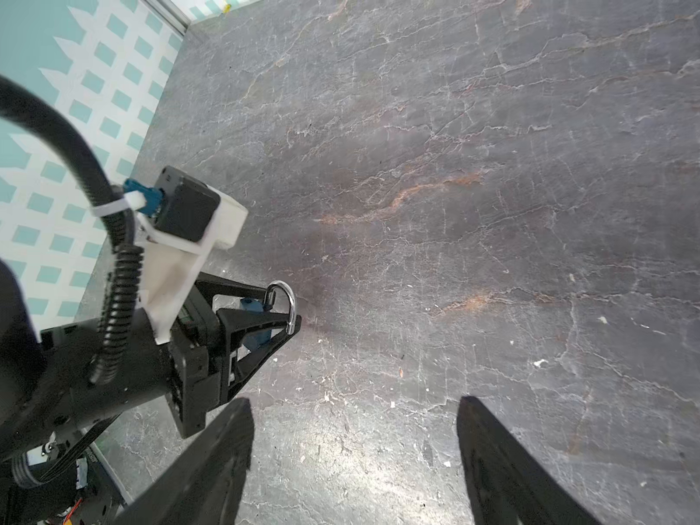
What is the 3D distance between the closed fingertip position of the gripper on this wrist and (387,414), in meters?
0.168

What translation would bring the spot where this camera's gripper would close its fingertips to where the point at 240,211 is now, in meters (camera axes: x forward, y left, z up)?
(0.094, 0.071, 0.078)

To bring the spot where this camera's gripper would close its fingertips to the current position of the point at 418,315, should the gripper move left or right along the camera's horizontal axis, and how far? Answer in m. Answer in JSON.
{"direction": "right", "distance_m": 0.058}

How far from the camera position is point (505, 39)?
0.263m

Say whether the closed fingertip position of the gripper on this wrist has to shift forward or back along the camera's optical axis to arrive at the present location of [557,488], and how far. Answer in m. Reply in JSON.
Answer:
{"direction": "back", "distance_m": 0.035}

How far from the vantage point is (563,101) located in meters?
0.228

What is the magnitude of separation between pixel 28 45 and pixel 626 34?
839mm

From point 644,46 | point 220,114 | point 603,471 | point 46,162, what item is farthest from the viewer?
point 46,162

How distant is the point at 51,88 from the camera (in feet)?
1.756

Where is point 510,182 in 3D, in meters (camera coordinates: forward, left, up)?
(0.235, -0.131, 0.062)

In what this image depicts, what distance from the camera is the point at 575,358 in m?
0.193

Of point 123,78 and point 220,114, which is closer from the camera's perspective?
point 220,114

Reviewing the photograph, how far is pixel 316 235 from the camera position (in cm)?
32.2

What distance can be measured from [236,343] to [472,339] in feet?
0.570

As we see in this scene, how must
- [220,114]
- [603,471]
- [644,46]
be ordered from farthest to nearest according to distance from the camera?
[220,114]
[644,46]
[603,471]

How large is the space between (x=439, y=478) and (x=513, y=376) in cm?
8.9

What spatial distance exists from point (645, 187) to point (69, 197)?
0.856 m

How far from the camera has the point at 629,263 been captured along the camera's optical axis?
189mm

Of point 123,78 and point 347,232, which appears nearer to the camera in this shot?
point 347,232

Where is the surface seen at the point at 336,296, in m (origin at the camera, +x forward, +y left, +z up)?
(0.294, 0.013, -0.031)

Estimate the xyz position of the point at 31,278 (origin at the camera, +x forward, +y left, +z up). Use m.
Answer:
(0.570, 0.605, -0.029)

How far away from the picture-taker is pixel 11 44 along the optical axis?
487 millimetres

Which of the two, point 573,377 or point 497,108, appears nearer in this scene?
point 573,377

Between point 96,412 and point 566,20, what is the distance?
430 millimetres

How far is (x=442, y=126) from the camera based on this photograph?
0.275 m

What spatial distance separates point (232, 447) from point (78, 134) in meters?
0.131

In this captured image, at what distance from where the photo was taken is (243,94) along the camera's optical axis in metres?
0.455
